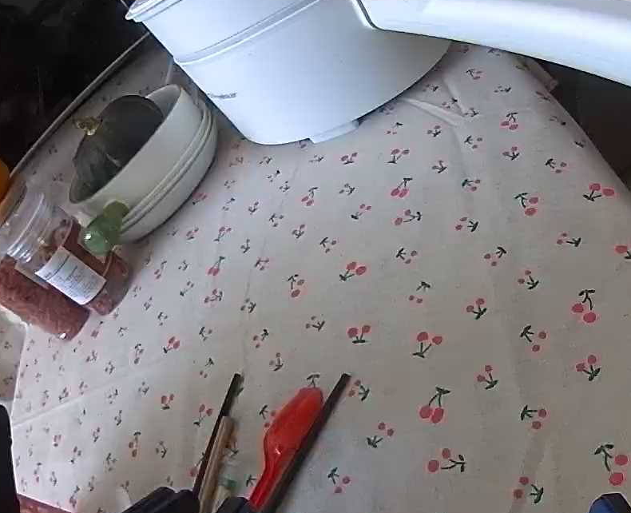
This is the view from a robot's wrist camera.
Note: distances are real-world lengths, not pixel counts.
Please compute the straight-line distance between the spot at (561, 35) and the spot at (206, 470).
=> About 294 mm.
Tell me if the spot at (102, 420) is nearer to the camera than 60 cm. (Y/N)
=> Y
